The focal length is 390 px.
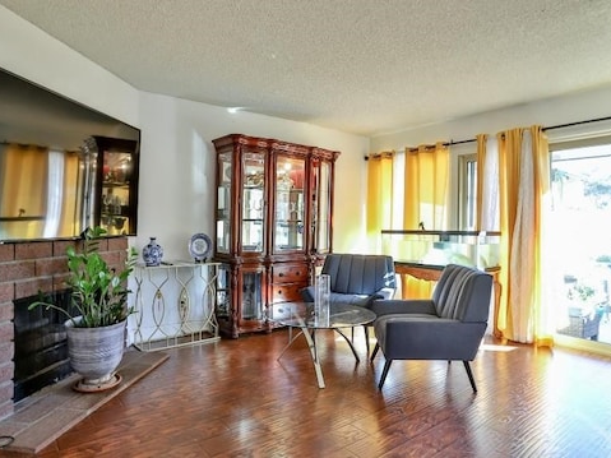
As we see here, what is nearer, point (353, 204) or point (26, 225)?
point (26, 225)

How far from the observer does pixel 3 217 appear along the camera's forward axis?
2126mm

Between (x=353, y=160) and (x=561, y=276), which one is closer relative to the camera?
(x=561, y=276)

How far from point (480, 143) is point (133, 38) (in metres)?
3.50

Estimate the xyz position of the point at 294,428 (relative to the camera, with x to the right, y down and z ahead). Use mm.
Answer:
(-67, 1125, 2218)

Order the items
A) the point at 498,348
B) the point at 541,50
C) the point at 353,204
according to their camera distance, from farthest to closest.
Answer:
the point at 353,204 > the point at 498,348 > the point at 541,50

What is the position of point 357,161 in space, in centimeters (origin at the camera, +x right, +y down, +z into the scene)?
(73, -95, 551)

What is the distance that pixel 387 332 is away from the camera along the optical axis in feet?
8.90

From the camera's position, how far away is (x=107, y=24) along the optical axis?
247 centimetres

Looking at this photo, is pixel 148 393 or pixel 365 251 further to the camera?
pixel 365 251

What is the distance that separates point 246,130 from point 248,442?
328 cm

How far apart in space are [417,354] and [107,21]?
296cm

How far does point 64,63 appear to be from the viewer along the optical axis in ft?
9.04

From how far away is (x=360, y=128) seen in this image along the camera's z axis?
5127 mm

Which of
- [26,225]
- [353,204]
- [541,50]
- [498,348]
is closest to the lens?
[26,225]

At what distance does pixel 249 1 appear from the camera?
7.27ft

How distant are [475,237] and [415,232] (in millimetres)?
770

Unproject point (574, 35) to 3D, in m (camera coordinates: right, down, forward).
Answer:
(1.74, -1.26, 2.61)

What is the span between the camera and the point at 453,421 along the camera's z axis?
233cm

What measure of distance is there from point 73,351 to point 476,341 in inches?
105

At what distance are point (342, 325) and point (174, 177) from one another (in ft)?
7.52

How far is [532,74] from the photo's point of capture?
129 inches

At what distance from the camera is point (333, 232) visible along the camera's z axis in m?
5.17
